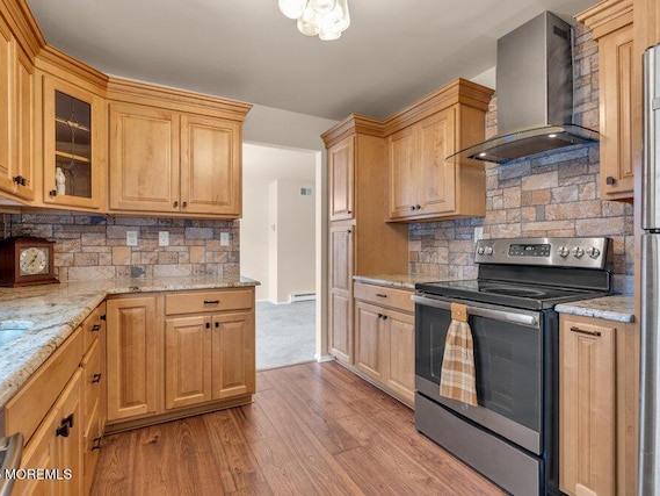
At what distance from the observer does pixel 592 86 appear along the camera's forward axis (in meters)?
2.01

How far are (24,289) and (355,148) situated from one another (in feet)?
8.14

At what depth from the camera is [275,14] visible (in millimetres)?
2031

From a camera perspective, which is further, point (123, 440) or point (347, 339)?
point (347, 339)

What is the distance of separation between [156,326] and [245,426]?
0.85 metres

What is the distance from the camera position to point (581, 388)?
1.49 m

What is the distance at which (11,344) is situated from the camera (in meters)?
0.95

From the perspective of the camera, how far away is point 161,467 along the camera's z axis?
1871 mm

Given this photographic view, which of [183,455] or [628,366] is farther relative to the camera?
[183,455]

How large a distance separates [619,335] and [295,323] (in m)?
4.13

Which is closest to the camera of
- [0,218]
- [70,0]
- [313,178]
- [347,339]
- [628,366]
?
[628,366]

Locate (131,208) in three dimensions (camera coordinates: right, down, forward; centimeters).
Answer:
(-136, -27, 245)

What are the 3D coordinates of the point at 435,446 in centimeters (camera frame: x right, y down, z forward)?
(61, 114, 207)

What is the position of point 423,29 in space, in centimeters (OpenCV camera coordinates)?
(57, -132, 218)

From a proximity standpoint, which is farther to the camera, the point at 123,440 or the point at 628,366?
the point at 123,440

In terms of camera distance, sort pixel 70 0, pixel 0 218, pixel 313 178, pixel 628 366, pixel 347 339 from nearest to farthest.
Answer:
1. pixel 628 366
2. pixel 70 0
3. pixel 0 218
4. pixel 347 339
5. pixel 313 178

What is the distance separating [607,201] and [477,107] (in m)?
1.04

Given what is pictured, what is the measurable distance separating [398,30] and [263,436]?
2.60m

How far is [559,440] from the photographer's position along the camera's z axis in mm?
1572

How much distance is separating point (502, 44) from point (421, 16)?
0.57m

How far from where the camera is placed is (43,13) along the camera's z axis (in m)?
2.02

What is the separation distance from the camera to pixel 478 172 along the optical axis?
2.57 meters

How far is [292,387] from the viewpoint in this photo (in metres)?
2.91
